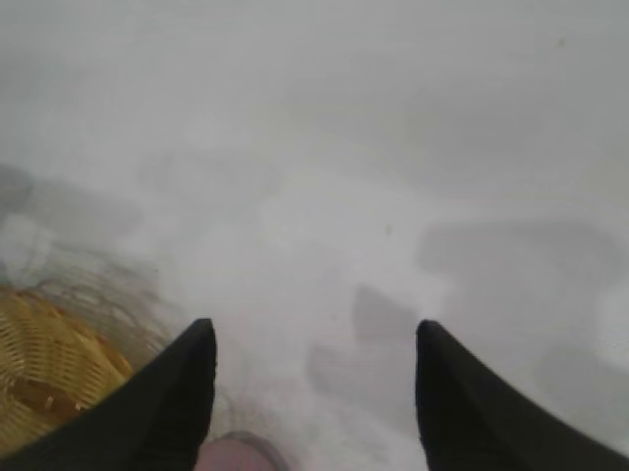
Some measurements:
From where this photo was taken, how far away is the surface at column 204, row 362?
108 millimetres
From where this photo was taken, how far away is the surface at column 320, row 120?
276 millimetres
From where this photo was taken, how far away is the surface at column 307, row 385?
251 millimetres
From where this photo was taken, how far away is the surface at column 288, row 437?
250 millimetres
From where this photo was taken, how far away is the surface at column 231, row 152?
292 millimetres
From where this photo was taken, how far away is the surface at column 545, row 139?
234 millimetres
